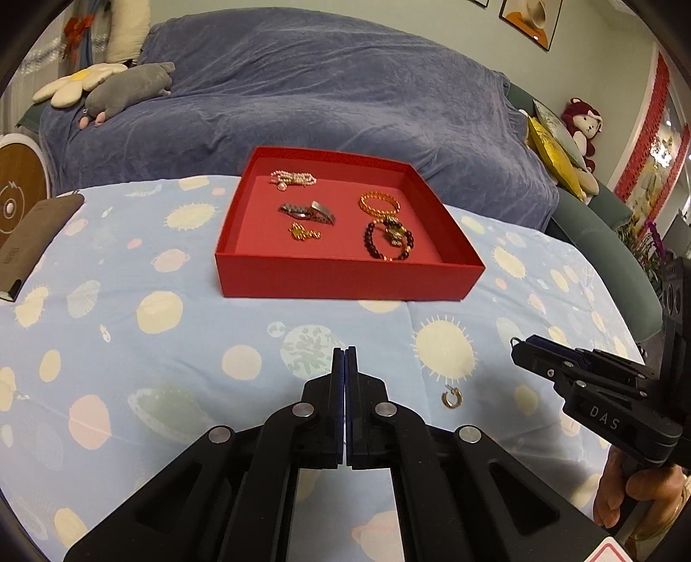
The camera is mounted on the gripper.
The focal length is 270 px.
The point at (479, 461) appears at a camera distance of 5 centimeters.
The point at (311, 272) appears at a camera distance of 21 centimeters.
The point at (332, 264) appears at a camera distance of 21 centimeters.
The point at (403, 137) appears at a camera distance of 75 centimeters.
The point at (530, 418) appears at a camera distance of 19 centimeters.
The point at (430, 422) appears at a camera distance of 18 centimeters.
